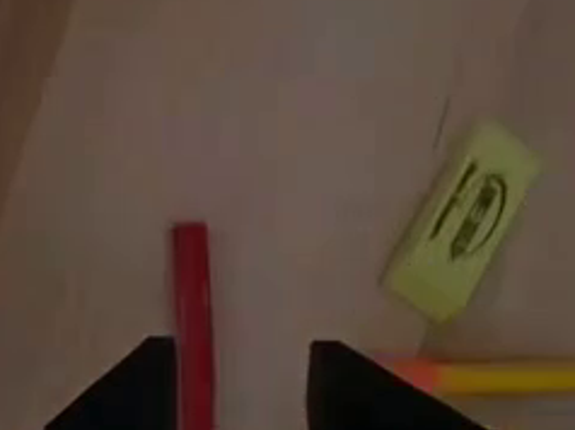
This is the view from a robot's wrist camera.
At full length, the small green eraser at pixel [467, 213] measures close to 5.0 centimeters.
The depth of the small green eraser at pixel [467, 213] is 19.6 centimeters.
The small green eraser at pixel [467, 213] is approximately 2.2 centimeters in width.
